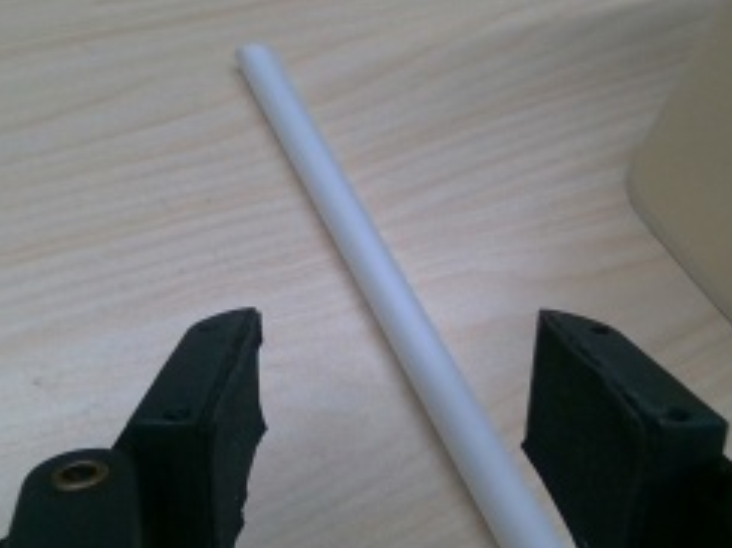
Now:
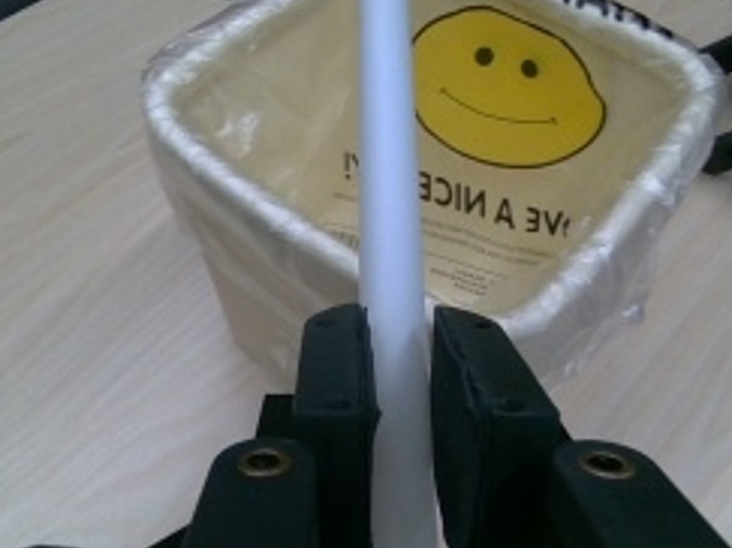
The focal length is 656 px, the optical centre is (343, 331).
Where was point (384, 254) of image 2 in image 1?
moved
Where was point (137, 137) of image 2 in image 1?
out of view
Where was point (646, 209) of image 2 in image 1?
out of view
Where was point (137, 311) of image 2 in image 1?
[488, 109]
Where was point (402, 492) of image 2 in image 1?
moved
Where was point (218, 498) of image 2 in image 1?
on the gripper
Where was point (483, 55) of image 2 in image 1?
out of view
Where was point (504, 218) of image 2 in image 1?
out of view
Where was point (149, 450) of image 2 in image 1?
[470, 300]
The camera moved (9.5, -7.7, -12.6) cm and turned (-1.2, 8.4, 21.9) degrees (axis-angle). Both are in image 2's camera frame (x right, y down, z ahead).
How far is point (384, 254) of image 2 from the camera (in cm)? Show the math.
Same point in image 1: it moved, so can't triangulate
Depth by eye ≈ 12.5 cm
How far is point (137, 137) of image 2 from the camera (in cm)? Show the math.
Same point in image 1: out of view, so can't triangulate
Depth by eye ≈ 41.6 cm
